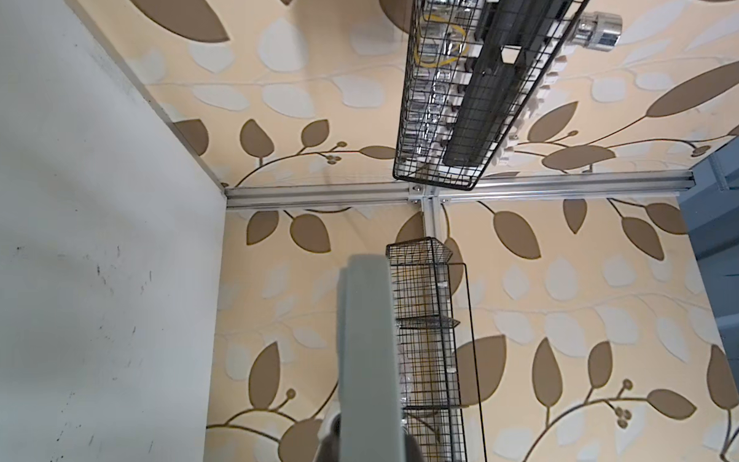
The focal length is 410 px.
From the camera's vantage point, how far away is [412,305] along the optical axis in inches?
29.90

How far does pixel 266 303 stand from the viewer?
2.643 ft

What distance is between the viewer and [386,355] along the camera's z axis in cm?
7.8

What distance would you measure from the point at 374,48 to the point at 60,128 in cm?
34.1

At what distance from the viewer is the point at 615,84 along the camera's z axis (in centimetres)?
58.8

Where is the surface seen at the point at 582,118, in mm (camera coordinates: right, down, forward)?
(346, -170, 662)

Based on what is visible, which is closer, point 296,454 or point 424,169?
point 424,169

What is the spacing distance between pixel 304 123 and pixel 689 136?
2.197 feet

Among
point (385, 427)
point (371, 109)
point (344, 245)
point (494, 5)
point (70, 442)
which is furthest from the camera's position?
point (344, 245)

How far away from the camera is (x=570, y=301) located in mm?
791

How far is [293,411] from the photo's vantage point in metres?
0.744

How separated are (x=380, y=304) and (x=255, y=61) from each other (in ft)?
1.664

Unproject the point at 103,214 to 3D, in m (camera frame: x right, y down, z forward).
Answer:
(-0.280, -0.016, 0.432)

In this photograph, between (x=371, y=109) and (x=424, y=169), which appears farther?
(x=371, y=109)

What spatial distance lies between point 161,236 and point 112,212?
105 millimetres

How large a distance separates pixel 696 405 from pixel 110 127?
98.9 cm

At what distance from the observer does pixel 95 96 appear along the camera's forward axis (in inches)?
16.81

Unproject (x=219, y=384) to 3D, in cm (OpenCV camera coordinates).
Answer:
(-27.6, 26.3, 75.9)

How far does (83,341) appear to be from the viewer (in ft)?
1.306

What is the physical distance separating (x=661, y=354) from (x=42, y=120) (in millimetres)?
965

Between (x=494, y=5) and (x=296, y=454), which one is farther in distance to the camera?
(x=296, y=454)

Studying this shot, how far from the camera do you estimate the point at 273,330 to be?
790 mm

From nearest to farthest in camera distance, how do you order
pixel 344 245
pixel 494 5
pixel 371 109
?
pixel 494 5 < pixel 371 109 < pixel 344 245
